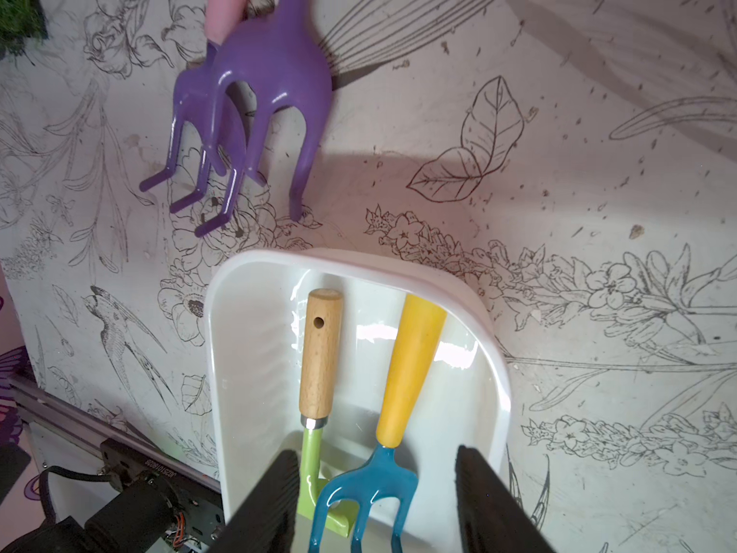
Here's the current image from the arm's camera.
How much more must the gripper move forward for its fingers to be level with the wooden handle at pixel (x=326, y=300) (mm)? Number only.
115

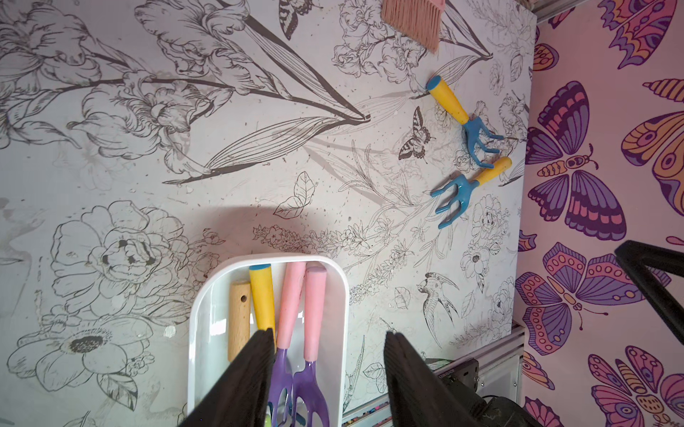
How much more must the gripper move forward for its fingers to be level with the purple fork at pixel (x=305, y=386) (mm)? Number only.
109

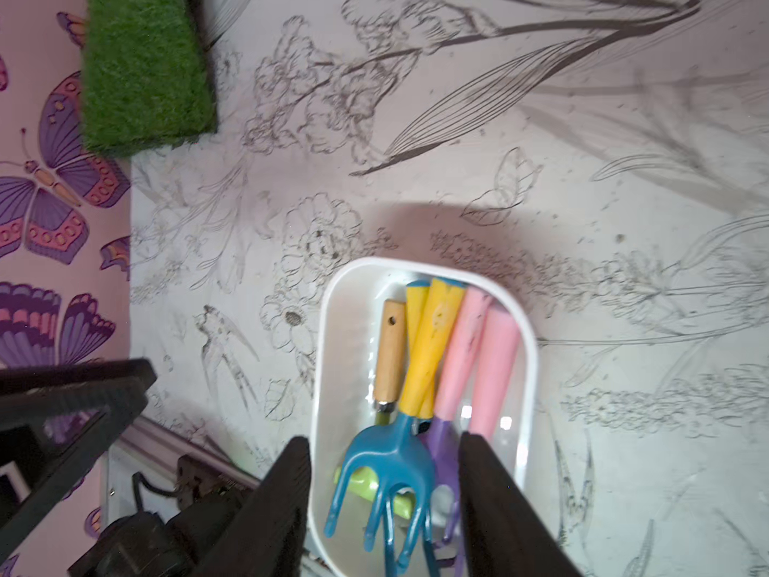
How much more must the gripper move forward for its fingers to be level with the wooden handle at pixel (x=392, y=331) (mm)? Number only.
187

